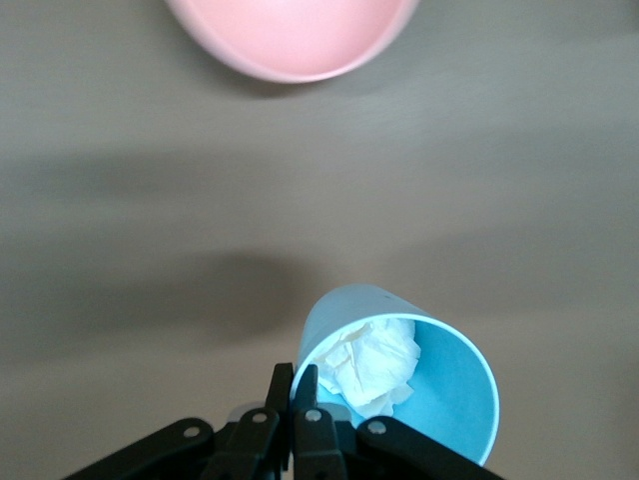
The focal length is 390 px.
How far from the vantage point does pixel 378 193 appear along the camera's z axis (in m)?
0.28

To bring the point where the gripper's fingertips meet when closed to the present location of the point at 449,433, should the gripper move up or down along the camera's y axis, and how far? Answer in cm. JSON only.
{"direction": "down", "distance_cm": 2.0}

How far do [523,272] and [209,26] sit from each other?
11.35 inches

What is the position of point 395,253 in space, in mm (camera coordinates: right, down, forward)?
(57, 9, 297)

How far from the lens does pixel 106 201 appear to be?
0.26 meters

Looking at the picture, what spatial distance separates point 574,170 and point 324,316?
0.25 m

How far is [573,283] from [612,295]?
0.04 metres

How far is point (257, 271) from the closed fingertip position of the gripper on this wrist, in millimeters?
133

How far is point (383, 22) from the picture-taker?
0.21m

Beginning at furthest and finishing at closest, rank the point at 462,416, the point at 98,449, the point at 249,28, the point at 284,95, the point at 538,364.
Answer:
the point at 538,364, the point at 98,449, the point at 284,95, the point at 249,28, the point at 462,416

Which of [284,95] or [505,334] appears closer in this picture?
[284,95]

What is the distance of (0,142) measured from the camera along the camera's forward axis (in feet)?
0.79

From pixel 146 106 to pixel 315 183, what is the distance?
12.0 centimetres

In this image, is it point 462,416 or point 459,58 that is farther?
point 459,58

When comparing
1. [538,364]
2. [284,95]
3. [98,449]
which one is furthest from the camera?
[538,364]

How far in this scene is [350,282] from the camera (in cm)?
29.8

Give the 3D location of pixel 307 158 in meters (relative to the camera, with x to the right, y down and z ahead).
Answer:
(-0.010, -0.058, 0.269)

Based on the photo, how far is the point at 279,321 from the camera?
0.981 feet

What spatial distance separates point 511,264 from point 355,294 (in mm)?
186

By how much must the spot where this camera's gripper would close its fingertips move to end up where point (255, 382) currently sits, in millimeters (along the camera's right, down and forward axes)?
(-43, 54, 147)

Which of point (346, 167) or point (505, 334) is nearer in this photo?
point (346, 167)

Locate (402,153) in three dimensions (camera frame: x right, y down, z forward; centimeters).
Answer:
(5.8, -6.3, 27.7)

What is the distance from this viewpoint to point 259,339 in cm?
30.1

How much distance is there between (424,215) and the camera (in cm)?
29.2

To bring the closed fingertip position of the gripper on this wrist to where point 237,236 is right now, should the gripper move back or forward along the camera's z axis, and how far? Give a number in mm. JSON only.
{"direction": "forward", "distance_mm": 113}

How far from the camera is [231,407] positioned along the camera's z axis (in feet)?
1.03

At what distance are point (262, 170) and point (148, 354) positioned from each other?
16.4 cm
